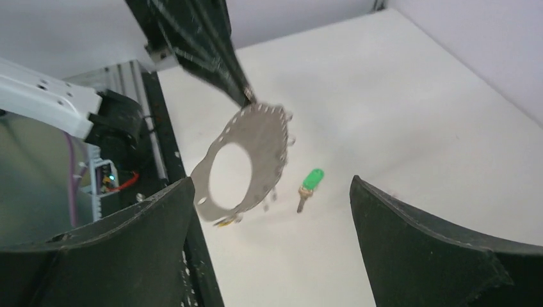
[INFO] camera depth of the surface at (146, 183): 496 millimeters
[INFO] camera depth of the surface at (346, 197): 486 millimeters
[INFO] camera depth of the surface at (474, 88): 625 millimeters
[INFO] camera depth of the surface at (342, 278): 415 millimeters
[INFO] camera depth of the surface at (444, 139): 551 millimeters
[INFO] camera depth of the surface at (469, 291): 60 millimeters
